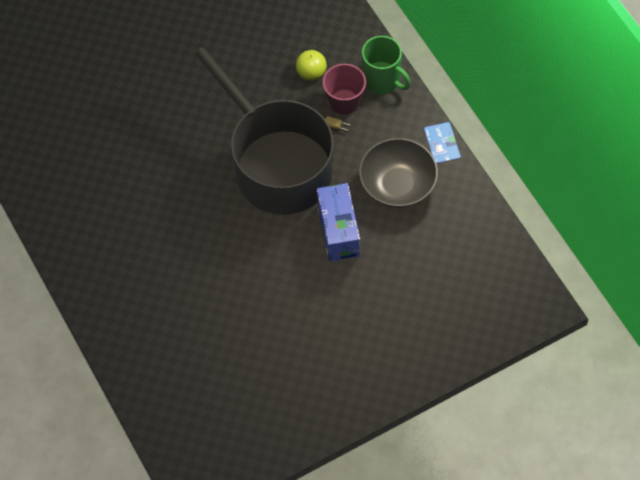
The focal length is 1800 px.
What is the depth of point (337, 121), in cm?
367.1
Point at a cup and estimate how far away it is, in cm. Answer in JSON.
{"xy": [344, 87], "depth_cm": 371.8}
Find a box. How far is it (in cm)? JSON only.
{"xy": [338, 222], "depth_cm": 350.1}
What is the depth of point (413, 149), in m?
3.62
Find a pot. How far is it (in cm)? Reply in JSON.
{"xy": [277, 150], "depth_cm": 365.9}
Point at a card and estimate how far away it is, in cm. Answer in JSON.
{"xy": [442, 142], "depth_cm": 366.6}
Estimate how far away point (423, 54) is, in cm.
463.5
